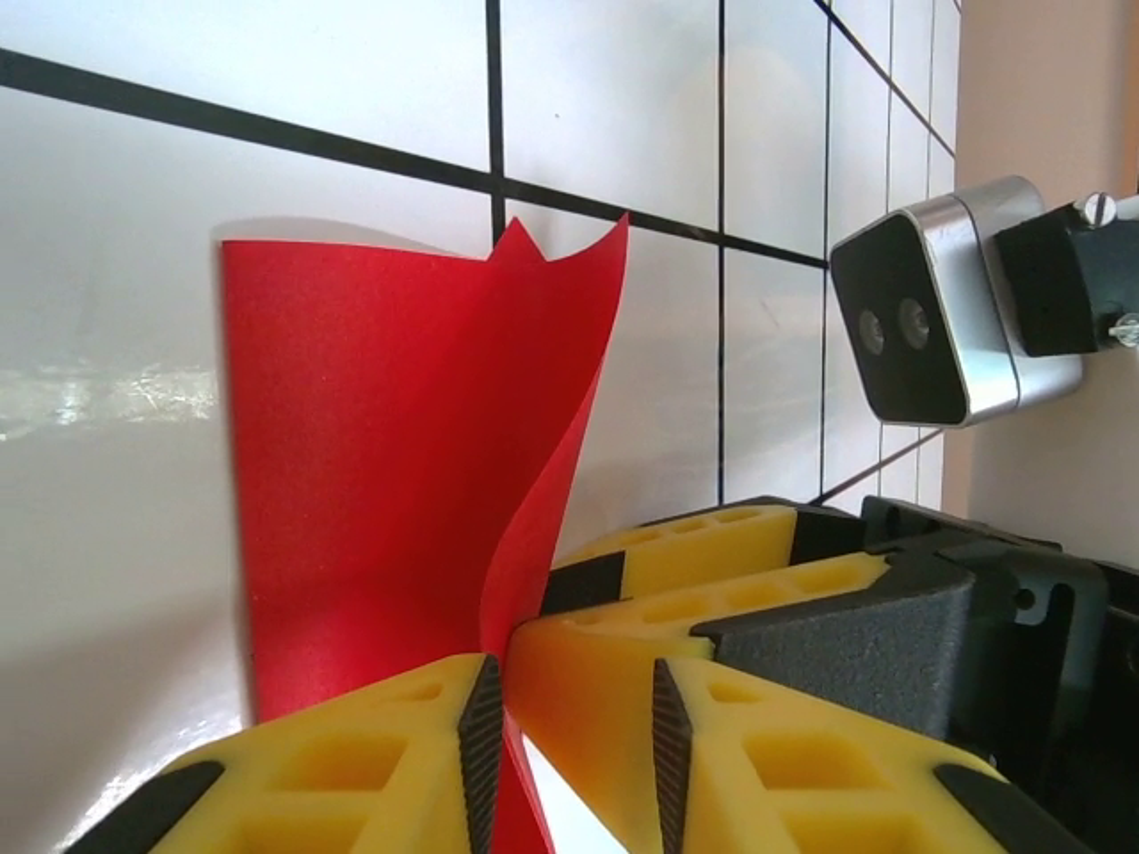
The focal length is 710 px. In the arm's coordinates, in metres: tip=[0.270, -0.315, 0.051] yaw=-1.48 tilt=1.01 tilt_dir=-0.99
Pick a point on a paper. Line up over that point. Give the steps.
Paper: at (376, 443)
Going straight down, the gripper lands at: (370, 625)
Offset right in the picture ≈ 0.002 m
Offset up in the picture ≈ 0.031 m
Picture right, in the arm's axes = (cos(yaw), sin(yaw)) = (cos(-1.48), sin(-1.48)) = (0.091, -0.996)
Picture up, in the arm's axes = (-sin(yaw), cos(yaw)) = (0.996, 0.091)
Move = offset right × picture right + offset up × picture up = 0.002 × (0.091, -0.996) + 0.031 × (0.996, 0.091) = (0.031, 0.001) m
Target = tip + move = (0.270, -0.315) + (0.031, 0.001) = (0.301, -0.314) m
Length of the move = √(0.031² + 0.001²) = 0.031 m
Lined up before the move (within 0.02 m)? 0.031 ≥ 0.02, so no
